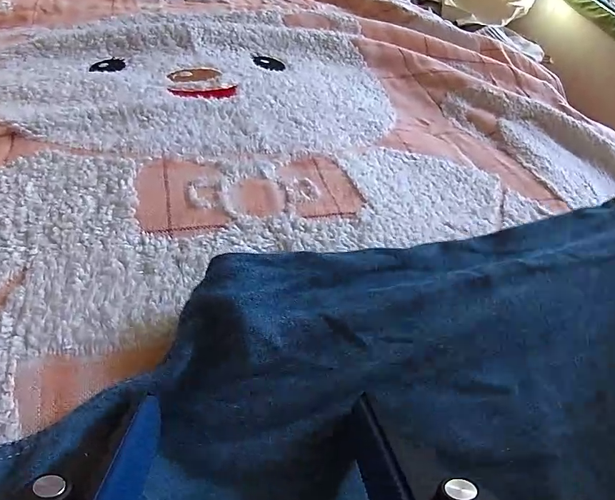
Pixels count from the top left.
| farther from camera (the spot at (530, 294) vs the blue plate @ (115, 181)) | No blue plate in view. |
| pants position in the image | (432, 342) |
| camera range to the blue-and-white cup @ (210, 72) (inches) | Can't see any blue-and-white cup. |
